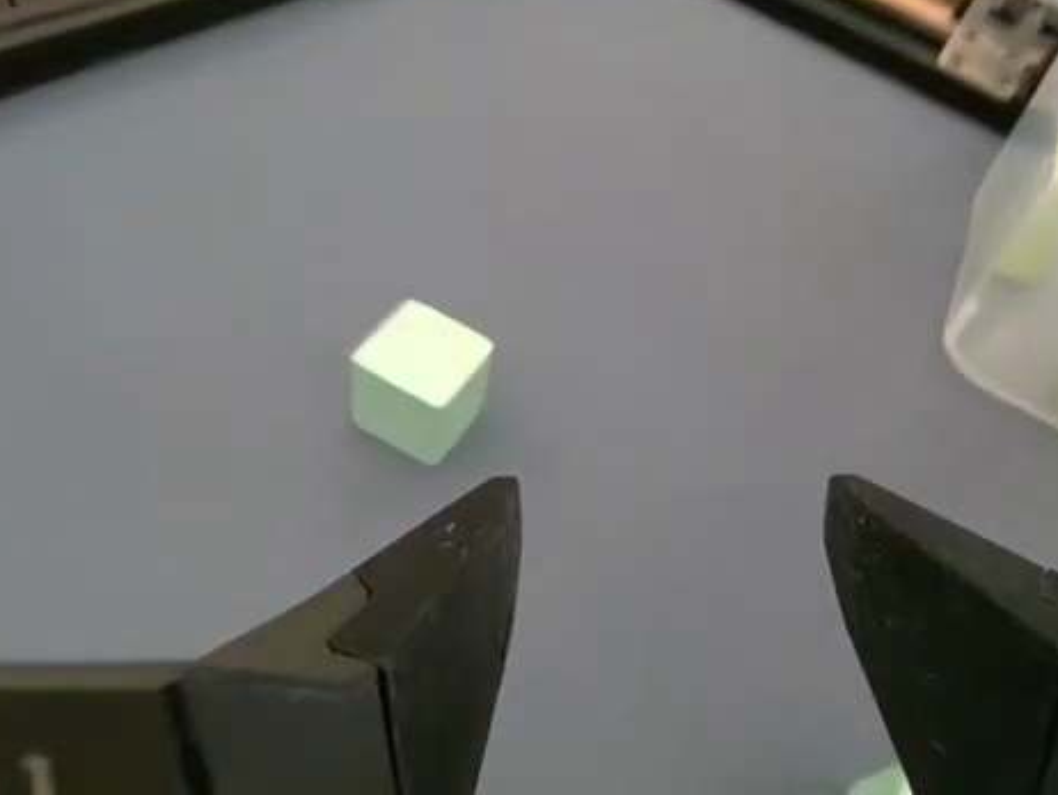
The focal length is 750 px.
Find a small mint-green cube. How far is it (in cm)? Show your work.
Pixel: (422, 360)
Opposite edges: (385, 439), (451, 318)
Size in pixels = √((451 − 385)² + (439 − 318)²) = 138 px
Real size ≈ 3.9 cm
Depth = focal length × real size / size in pixels = 750 × 3.9 / 138 = 21.2 cm
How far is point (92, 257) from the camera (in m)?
0.233
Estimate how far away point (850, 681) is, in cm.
20.7
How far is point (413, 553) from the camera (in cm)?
7.9
